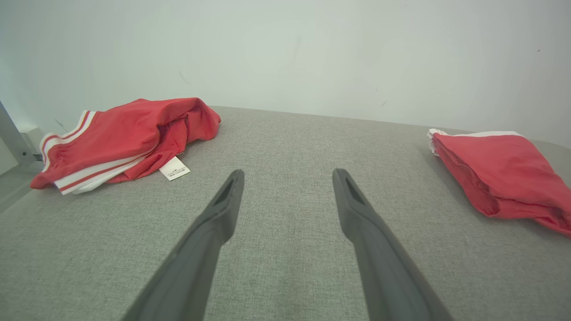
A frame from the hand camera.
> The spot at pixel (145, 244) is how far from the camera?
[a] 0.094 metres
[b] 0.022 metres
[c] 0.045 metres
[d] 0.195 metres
[d]
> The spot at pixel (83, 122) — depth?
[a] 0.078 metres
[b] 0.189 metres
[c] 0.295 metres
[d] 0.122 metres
[c]
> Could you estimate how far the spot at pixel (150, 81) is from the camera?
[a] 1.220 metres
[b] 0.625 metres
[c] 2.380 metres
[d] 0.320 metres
[b]
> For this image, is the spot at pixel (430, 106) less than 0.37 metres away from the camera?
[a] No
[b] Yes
[a]
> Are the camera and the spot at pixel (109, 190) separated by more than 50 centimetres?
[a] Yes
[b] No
[b]
